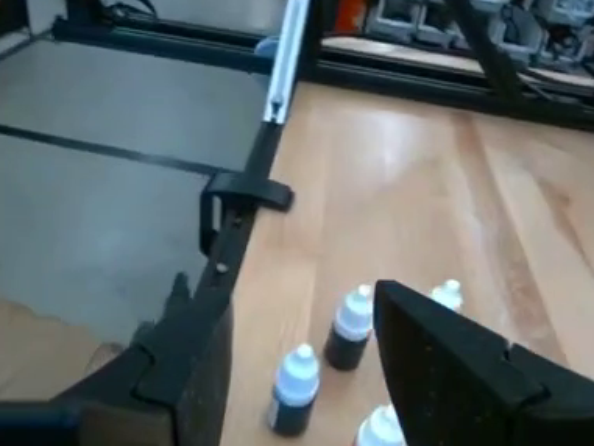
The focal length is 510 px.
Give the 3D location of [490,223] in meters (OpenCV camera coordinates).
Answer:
(0.141, 0.000, 0.382)

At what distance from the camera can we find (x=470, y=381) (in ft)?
0.232

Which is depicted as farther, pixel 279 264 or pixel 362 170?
pixel 362 170

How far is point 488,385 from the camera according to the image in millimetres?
67

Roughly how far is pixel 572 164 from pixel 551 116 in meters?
0.085

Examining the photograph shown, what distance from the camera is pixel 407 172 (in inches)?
16.65

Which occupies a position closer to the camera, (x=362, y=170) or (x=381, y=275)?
(x=381, y=275)

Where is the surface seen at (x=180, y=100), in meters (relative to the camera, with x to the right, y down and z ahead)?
(-0.564, -0.589, 2.380)

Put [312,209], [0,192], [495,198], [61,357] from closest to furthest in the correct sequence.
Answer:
1. [312,209]
2. [495,198]
3. [61,357]
4. [0,192]

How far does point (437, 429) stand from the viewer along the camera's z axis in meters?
0.081

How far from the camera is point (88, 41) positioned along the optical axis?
550 mm

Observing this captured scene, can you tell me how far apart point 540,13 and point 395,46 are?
162.9cm

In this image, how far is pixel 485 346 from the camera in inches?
3.03

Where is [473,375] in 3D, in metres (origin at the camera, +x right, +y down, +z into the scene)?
(0.023, 0.020, 0.070)

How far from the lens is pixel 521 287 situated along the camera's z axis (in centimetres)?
32.9

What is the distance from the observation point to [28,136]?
6.349 ft

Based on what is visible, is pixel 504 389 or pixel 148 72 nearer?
pixel 504 389

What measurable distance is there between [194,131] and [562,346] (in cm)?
202.0

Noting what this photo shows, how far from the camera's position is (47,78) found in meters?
2.376

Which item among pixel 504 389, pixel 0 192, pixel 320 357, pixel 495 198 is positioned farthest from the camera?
pixel 0 192

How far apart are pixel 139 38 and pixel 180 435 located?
0.559 metres

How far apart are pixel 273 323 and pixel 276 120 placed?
23.9 centimetres

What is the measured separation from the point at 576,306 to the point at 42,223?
1.577 metres
